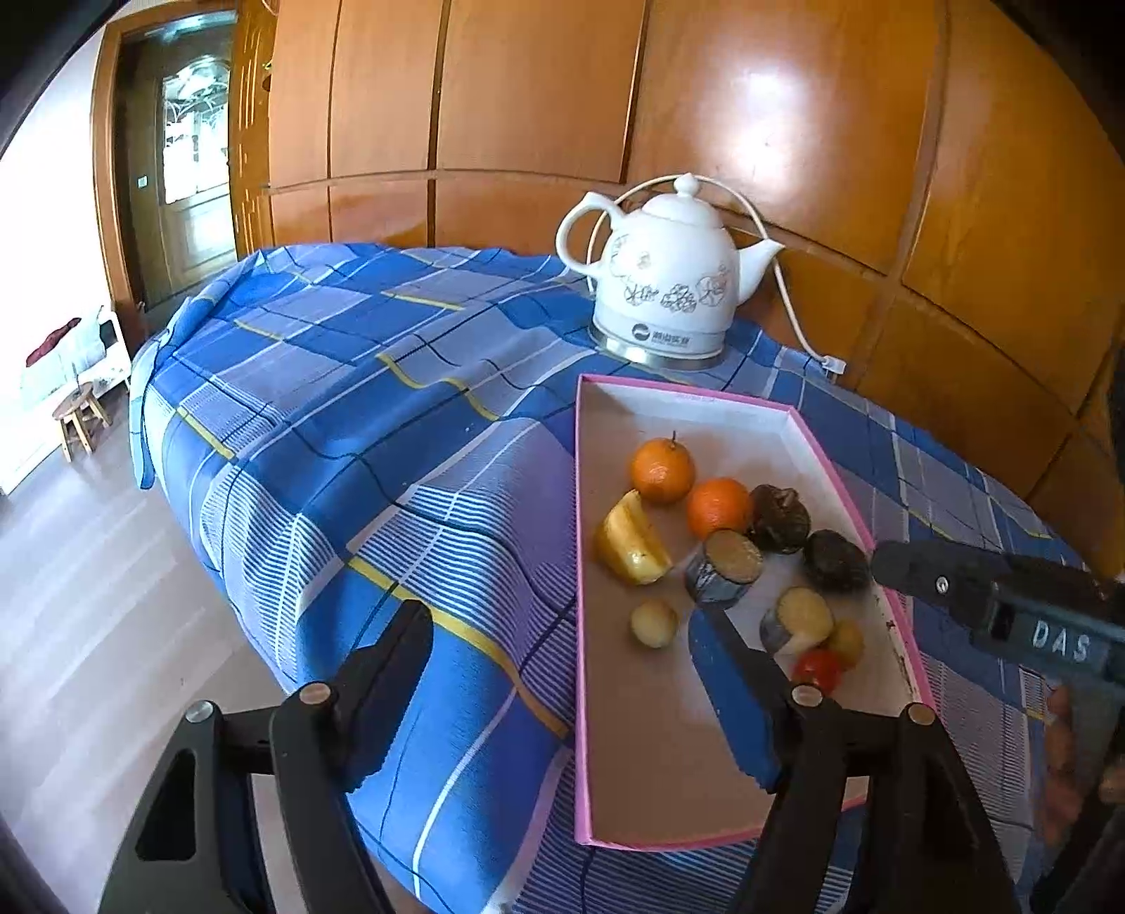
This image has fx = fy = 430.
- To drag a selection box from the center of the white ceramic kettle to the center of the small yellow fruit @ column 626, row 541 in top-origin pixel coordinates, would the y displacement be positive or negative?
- positive
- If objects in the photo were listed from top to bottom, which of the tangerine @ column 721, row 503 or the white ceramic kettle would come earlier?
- the white ceramic kettle
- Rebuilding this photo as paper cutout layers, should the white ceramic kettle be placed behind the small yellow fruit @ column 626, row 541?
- yes
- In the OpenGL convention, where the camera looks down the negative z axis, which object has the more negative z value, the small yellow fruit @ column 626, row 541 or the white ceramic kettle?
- the white ceramic kettle
